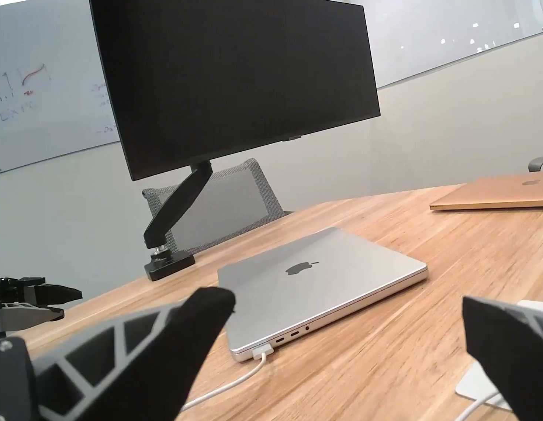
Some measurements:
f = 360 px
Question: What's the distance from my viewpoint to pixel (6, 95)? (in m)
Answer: 1.730 meters

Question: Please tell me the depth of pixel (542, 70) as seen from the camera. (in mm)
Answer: 1750 millimeters

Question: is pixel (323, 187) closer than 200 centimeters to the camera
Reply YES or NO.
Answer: NO

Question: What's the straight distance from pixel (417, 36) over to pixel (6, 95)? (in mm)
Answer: 2536 millimeters

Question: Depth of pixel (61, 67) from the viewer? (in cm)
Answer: 187.3 centimeters

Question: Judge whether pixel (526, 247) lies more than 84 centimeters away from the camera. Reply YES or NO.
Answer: NO

